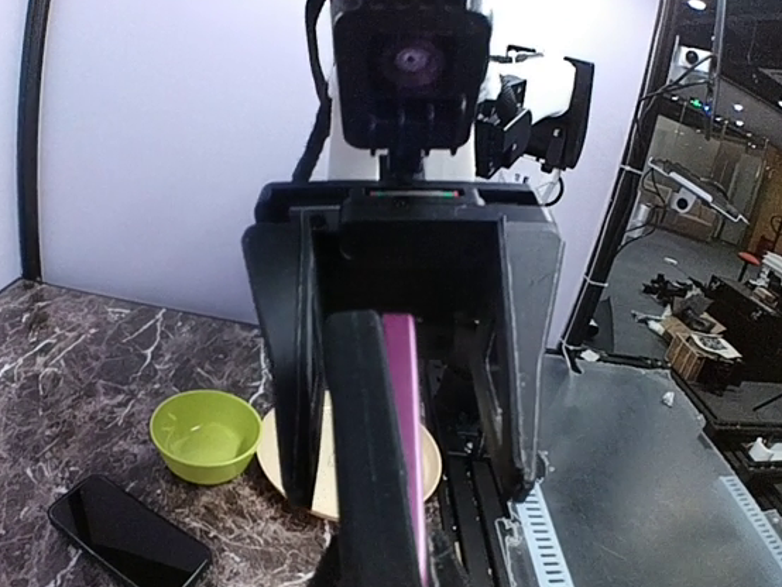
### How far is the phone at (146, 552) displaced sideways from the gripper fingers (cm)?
20.0 cm left

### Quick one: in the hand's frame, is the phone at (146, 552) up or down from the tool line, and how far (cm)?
24.9 cm down

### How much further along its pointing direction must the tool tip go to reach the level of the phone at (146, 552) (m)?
0.156 m

